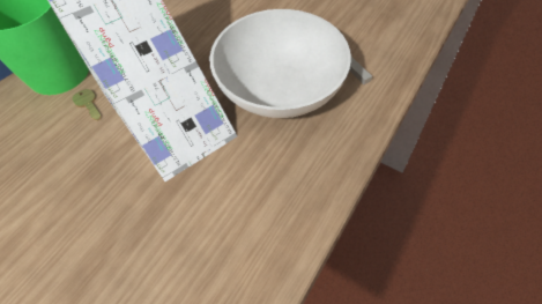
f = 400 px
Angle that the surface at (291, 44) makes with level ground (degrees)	44
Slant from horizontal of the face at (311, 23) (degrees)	74
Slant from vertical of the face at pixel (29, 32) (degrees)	0
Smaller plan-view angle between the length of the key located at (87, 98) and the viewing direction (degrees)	33
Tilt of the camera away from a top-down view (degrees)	32
